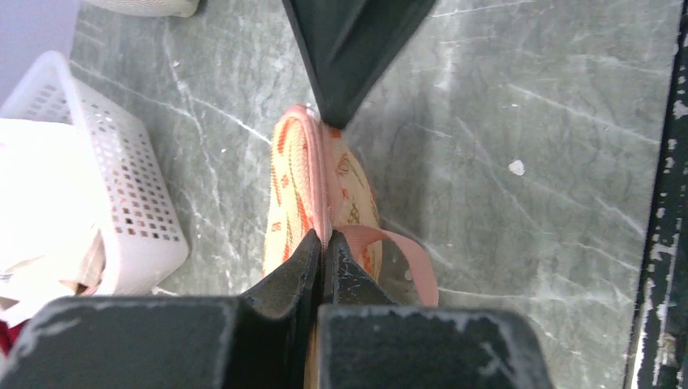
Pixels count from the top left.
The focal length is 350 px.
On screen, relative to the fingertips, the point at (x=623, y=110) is higher.
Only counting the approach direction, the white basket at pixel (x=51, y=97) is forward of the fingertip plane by 23.0 centimetres.
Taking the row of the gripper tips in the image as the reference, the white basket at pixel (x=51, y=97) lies above it.
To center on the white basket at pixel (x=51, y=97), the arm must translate left.
